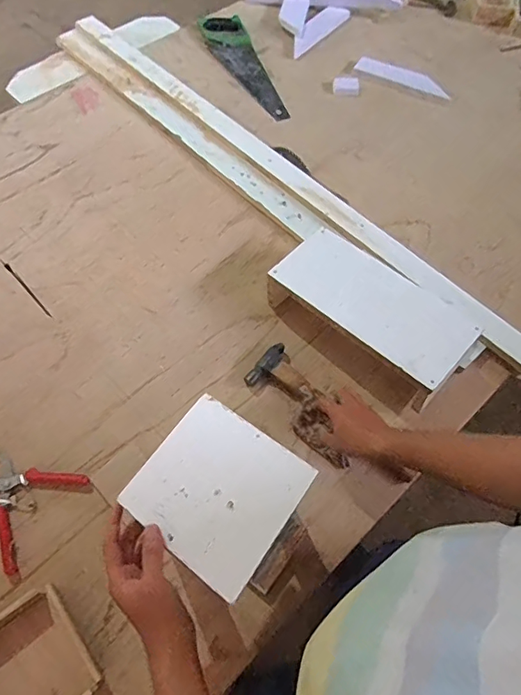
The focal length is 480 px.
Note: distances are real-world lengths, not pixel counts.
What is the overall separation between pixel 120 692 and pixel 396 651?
43.7 cm

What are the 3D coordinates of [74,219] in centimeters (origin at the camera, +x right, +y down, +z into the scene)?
(-38.0, -26.2, 97.0)

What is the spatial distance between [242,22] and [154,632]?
1.41 metres

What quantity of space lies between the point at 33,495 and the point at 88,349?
0.25 m

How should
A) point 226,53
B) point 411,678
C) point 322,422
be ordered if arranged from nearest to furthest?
point 411,678
point 322,422
point 226,53

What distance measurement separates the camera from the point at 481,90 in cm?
116.0

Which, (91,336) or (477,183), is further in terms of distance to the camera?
(477,183)

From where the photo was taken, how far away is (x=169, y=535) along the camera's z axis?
48.5cm

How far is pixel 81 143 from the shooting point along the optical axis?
1.06 meters

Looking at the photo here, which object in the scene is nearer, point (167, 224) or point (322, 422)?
point (322, 422)

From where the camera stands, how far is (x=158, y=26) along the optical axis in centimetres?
129.5

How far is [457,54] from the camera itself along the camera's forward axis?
1259 mm

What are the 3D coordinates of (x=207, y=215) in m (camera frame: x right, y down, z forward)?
(-0.108, -0.270, 0.976)

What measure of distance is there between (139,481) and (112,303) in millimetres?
460

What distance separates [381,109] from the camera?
1.10 meters

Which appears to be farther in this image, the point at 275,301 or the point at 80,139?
the point at 80,139

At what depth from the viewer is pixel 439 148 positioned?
40.90 inches

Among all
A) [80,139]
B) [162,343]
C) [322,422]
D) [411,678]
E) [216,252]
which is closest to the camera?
[411,678]

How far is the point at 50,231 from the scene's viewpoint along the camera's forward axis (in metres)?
0.96

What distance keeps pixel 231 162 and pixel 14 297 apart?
52.5cm

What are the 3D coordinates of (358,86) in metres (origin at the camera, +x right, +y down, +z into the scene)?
(0.239, -0.642, 1.167)

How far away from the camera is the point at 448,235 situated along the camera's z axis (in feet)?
3.14

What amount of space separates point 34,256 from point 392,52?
109.6 centimetres
